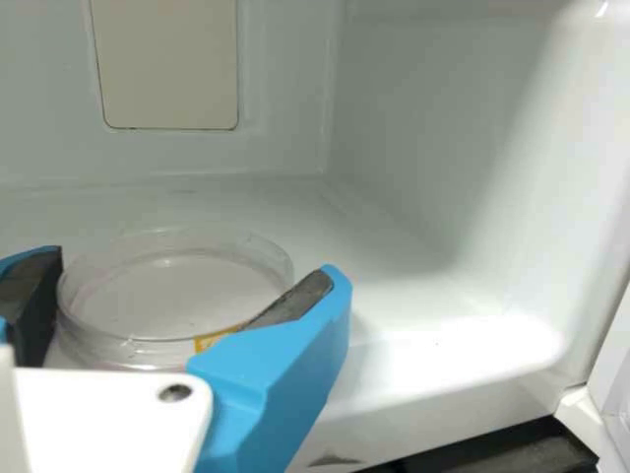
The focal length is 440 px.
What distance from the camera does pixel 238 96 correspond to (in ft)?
1.205

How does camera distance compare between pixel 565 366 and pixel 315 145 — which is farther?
pixel 315 145

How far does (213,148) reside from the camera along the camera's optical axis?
15.00 inches

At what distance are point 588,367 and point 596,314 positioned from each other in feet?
0.085

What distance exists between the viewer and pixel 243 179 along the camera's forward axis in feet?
1.230

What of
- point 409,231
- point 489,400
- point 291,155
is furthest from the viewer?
point 291,155

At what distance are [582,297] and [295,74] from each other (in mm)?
276

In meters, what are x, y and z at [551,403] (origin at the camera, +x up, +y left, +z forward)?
(-0.072, -0.102, 0.192)

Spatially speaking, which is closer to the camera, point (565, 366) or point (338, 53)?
point (565, 366)

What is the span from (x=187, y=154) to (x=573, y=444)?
329 millimetres

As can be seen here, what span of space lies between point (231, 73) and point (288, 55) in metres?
0.048

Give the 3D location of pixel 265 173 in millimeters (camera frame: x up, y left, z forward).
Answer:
(55, 44, 397)

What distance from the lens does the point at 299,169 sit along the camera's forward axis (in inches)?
15.84

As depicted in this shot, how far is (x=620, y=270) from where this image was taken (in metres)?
0.168

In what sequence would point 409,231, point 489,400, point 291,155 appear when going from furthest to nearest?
point 291,155
point 409,231
point 489,400

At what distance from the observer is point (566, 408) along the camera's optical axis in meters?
0.191

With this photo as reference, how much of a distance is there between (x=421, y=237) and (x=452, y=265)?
33 millimetres

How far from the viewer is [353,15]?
0.338 m

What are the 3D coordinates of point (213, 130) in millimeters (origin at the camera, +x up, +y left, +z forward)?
(89, 86, 376)

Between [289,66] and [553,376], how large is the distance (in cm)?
29.1

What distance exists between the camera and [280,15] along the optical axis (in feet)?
1.135

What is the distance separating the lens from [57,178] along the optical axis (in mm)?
358
